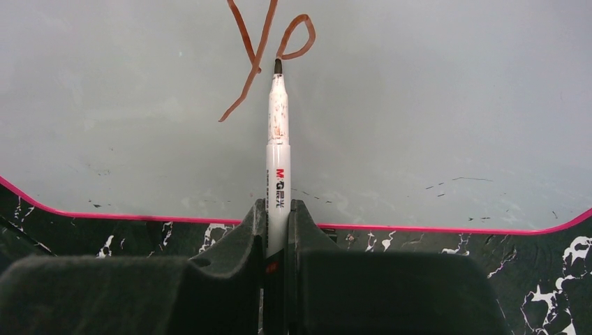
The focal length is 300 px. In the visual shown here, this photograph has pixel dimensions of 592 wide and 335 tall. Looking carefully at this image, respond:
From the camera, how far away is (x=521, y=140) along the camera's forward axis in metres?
0.16

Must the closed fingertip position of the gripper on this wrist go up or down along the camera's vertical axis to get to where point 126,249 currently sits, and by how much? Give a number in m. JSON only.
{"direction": "down", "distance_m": 0.054}

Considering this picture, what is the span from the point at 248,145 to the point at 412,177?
102 millimetres

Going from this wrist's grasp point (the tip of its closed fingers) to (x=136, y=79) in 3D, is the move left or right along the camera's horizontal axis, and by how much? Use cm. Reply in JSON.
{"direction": "left", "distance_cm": 6.5}

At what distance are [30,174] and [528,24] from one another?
0.29 meters

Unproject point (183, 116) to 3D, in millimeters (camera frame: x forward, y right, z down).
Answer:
(154, -58, -27)

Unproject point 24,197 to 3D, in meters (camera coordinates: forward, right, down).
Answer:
(0.230, -0.210, 0.021)

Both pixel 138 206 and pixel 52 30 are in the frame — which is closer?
pixel 52 30

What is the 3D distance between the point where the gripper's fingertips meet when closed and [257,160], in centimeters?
4.2

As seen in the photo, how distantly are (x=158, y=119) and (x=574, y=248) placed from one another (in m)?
0.34

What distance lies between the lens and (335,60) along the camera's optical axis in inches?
4.98

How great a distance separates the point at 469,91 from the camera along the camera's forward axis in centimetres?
13.7

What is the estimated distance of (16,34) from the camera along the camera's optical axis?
12.2cm

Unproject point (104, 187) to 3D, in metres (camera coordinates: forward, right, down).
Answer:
(0.213, -0.136, 0.012)

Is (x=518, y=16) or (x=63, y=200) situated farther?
(x=63, y=200)

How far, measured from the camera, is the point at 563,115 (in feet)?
0.48

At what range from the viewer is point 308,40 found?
0.12 metres

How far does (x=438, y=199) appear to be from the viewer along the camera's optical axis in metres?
0.21

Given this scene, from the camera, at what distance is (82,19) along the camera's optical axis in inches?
4.56

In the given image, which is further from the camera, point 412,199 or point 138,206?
point 138,206

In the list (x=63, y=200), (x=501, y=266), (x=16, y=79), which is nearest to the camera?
(x=16, y=79)

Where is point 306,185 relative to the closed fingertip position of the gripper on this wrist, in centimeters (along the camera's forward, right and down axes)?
(5.1, 1.4, -0.8)

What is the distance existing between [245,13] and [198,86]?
0.04 metres

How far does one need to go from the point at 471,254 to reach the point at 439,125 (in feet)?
0.53

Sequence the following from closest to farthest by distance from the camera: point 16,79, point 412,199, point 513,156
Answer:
point 16,79 → point 513,156 → point 412,199

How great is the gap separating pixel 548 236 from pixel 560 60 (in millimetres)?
199

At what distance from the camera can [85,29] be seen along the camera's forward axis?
119 millimetres
